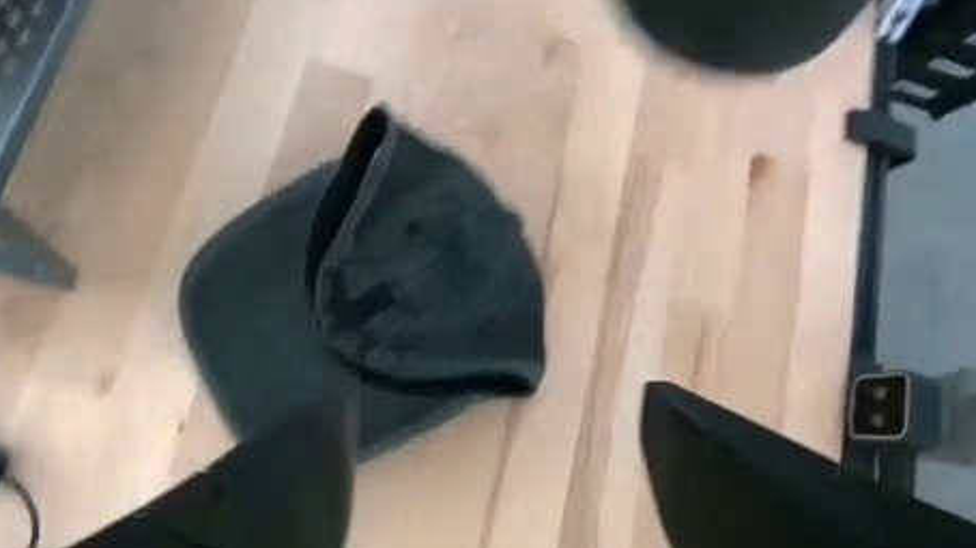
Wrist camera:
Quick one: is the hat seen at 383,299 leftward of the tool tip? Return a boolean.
True
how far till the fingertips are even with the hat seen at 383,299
30.7 cm more.
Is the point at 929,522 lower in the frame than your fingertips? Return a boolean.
True.
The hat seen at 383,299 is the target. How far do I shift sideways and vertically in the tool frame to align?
Shift 4.1 cm left and 10.1 cm down.
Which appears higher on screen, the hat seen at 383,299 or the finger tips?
The hat seen at 383,299 is higher in the picture.
